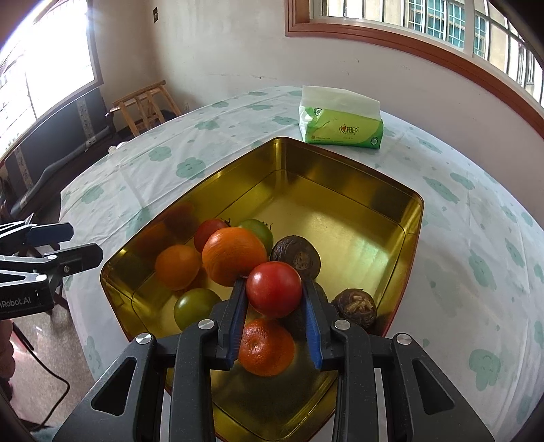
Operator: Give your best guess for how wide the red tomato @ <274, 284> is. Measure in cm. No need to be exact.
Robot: 3cm, roughly.
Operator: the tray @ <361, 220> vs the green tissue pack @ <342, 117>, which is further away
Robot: The green tissue pack lies farther out.
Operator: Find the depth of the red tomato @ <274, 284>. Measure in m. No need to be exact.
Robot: The camera is 0.10m from the red tomato @ <274, 284>.
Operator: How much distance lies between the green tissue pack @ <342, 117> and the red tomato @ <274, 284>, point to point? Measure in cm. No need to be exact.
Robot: 28cm or so.
